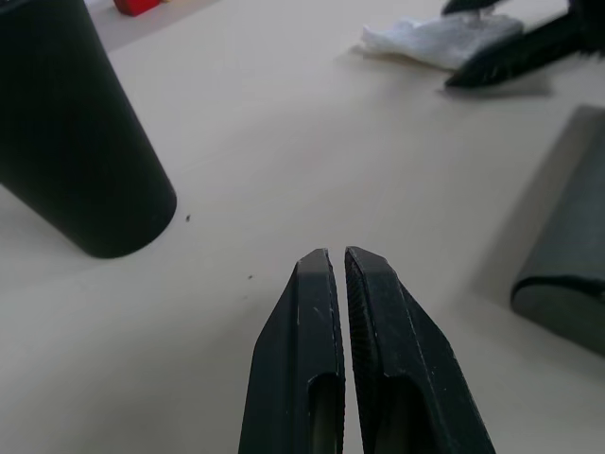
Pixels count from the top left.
The distance from the surface at [541, 100] to the surface at [589, 199] is 98 mm.
Seen from the camera, the surface at [455, 76] lies at a depth of 243 mm.
The camera's distance to the surface at [280, 362] comes out to 62 mm.
Measured from the camera, the surface at [503, 52] sits behind the surface at [589, 199] by 74 mm.
The depth of the surface at [541, 100] is 218 mm.
